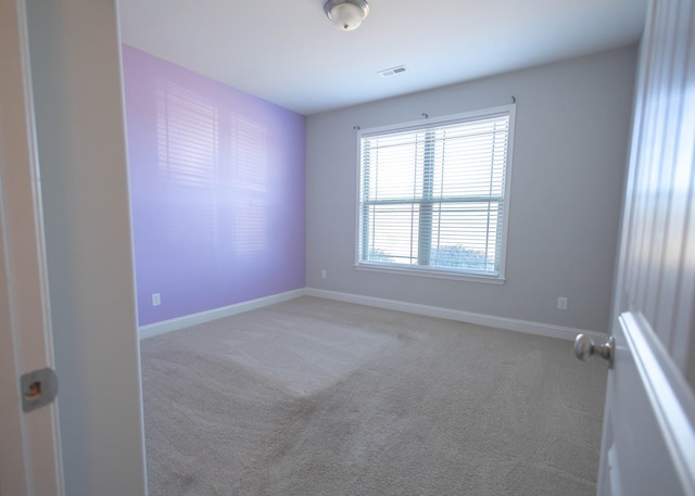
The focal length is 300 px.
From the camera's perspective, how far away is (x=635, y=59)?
2551mm

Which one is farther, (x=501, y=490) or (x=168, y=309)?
(x=168, y=309)

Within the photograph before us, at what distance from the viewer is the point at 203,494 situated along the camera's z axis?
4.20 feet

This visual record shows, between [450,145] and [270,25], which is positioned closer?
[270,25]

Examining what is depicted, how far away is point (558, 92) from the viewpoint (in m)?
2.88

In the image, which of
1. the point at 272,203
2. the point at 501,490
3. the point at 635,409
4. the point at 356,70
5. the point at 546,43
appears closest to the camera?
the point at 635,409

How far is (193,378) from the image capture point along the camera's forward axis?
86.7 inches

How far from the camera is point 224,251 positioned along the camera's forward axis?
3.59m

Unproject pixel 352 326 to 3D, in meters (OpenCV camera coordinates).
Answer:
(0.05, 0.87, 3.35)

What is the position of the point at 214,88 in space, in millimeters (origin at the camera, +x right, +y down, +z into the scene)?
(-1477, -1772, 3342)

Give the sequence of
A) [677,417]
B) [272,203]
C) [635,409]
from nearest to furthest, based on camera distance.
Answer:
1. [677,417]
2. [635,409]
3. [272,203]

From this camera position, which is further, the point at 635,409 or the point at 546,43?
the point at 546,43

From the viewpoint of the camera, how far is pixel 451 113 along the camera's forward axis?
11.3 feet

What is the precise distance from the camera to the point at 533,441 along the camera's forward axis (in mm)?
1606

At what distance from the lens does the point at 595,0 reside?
2.05 metres

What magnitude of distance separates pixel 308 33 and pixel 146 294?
278cm

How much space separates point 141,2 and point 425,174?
3.00 m

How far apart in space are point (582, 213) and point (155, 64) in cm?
427

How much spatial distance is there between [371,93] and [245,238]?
2380 mm

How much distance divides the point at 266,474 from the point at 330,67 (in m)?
3.30

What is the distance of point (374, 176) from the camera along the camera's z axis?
13.5 feet

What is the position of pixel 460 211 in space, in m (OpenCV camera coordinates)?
(1.31, -0.43, 3.49)

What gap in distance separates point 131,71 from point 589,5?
3653mm
